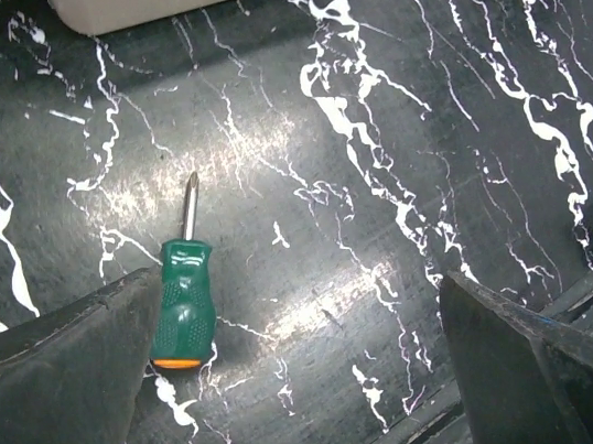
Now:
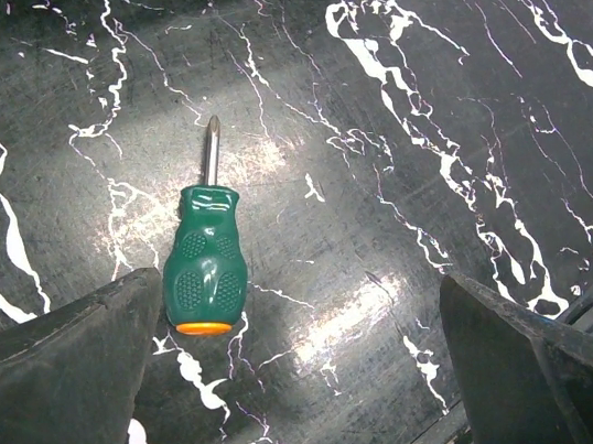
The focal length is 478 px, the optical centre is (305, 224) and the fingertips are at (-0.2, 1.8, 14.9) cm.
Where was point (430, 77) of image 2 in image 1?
[393, 132]
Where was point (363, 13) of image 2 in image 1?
[335, 73]
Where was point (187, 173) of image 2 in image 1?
[169, 223]
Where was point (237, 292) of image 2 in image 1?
[205, 334]
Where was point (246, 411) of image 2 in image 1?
[212, 427]
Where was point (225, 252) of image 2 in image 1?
[197, 300]
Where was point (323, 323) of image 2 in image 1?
[282, 354]
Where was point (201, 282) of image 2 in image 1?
[175, 326]
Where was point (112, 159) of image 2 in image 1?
[105, 209]
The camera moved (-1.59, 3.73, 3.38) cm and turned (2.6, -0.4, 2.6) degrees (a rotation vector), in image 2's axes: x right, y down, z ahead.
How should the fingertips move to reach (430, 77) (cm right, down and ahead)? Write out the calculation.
Match in image 1: (393, 132)
Lens distortion: small
Corrected for the turn = (393, 132) rotated by (-2.6, 0.4, -2.6) degrees = (392, 150)
Parallax in y = 150 − 77 = 73 px
Pixels from centre = 150 − 224 = -74 px
Depth = (focal length × move down − pixels from centre × move ahead) / parallax = (478 × 3.73 − (-74) × 3.38) / 73 = (1782.94 − (-250.12)) / 73 = 2033.06 / 73 = 27.9 cm
Right of the camera = (x − centre x) × depth / focal length = (430 − 305) × 27.9 / 478 = 7.3 cm
Down from the camera = (y − centre y) × depth / focal length = (77 − 224) × 27.9 / 478 = -8.6 cm
From the fingertips = (right, down, depth) − fingertips = (7.3, -8.6, 27.9) − (-0.2, 1.8, 14.9) = (7.5, -10.4, 13.0) cm
If I closed now, would that point be between the fingertips? no
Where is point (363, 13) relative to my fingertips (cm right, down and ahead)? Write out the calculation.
Match in image 1: (335, 73)
Lens distortion: small
Corrected for the turn = (335, 73) rotated by (-2.6, 0.4, -2.6) degrees = (332, 95)
Parallax in y = 95 − 13 = 82 px
Pixels from centre = 95 − 224 = -129 px
Depth = (focal length × move down − pixels from centre × move ahead) / parallax = (478 × 3.73 − (-129) × 3.38) / 82 = (1782.94 − (-436.02)) / 82 = 2218.96 / 82 = 27.1 cm
Right of the camera = (x − centre x) × depth / focal length = (363 − 305) × 27.1 / 478 = 3.3 cm
Down from the camera = (y − centre y) × depth / focal length = (13 − 224) × 27.1 / 478 = -12.0 cm
From the fingertips = (right, down, depth) − fingertips = (3.3, -12.0, 27.1) − (-0.2, 1.8, 14.9) = (3.5, -13.8, 12.2) cm
If I closed now, would that point be between the fingertips? no
